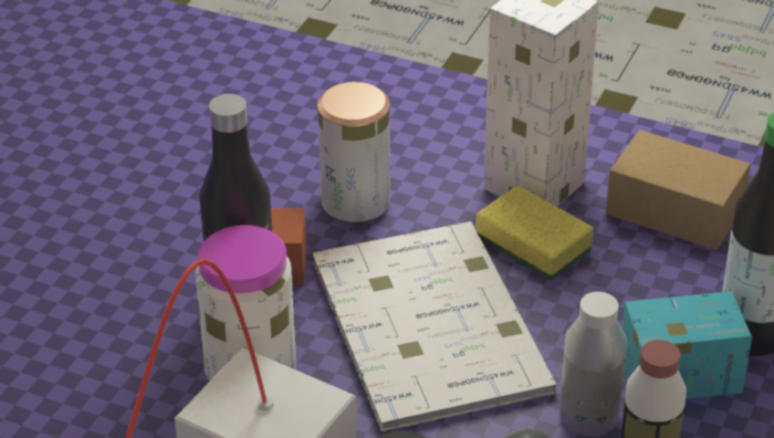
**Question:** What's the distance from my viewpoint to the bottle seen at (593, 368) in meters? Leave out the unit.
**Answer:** 1.45

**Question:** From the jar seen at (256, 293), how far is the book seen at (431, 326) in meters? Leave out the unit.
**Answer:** 0.19

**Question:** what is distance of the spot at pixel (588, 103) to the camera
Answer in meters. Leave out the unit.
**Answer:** 1.70

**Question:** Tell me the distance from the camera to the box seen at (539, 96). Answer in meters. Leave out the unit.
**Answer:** 1.64

